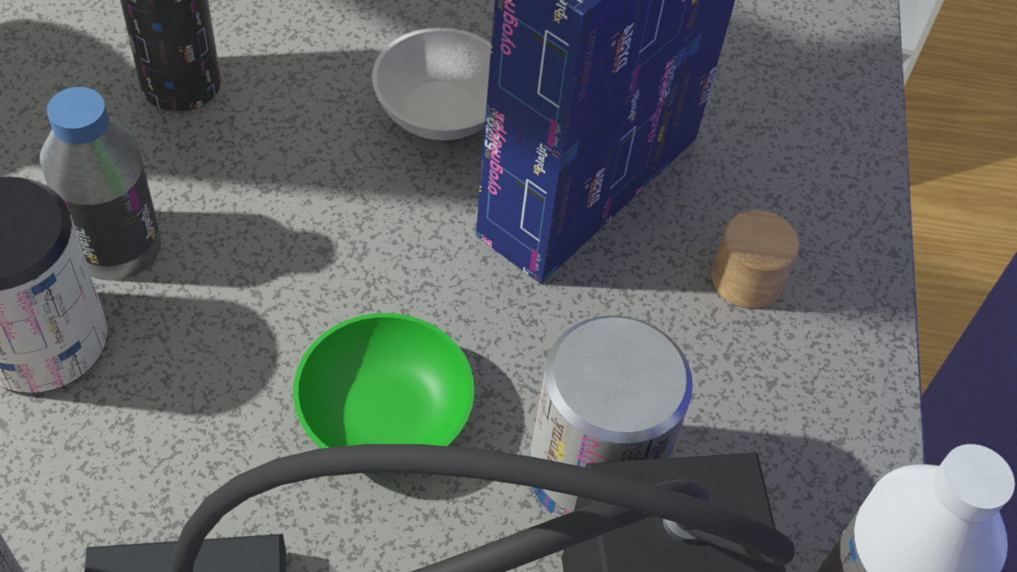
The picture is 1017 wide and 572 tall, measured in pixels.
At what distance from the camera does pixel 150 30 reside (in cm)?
80.1

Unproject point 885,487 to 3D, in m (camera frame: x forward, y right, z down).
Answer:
(0.597, 0.173, 0.092)

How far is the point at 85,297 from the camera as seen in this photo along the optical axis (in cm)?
71.0

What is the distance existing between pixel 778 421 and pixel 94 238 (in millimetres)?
411

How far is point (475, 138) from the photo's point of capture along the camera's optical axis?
0.872 meters

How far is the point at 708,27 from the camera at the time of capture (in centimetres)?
77.1

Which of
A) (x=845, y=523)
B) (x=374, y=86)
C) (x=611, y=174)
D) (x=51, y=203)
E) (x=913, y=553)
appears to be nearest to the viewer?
(x=913, y=553)

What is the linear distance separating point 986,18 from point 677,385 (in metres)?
1.820

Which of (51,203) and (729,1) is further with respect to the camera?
(729,1)

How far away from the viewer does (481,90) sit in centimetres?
88.6

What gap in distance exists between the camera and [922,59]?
2.161 meters

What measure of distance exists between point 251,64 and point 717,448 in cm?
41.2

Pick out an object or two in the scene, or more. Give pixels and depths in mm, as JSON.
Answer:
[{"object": "can", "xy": [609, 398], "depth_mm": 636}, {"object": "bowl", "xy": [383, 383], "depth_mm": 754}]

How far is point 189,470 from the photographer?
71.9cm

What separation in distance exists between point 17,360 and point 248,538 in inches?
6.44

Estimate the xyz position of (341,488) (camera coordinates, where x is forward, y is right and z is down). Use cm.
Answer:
(71.9, -9.2, 11.2)

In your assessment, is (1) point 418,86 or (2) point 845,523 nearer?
(2) point 845,523

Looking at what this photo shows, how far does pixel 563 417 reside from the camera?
0.634 m
